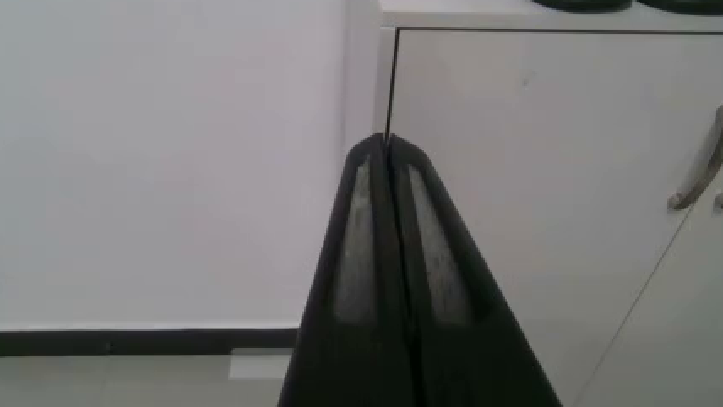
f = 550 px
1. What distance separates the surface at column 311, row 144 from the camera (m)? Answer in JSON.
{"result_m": 0.566}
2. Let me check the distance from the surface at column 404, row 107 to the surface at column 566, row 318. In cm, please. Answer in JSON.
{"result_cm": 24.4}
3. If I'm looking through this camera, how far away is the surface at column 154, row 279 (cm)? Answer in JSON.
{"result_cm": 68.4}
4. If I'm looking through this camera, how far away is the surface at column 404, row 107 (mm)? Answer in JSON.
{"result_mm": 277}
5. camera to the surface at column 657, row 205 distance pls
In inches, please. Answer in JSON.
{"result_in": 13.9}
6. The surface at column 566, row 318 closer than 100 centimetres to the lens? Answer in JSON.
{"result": true}
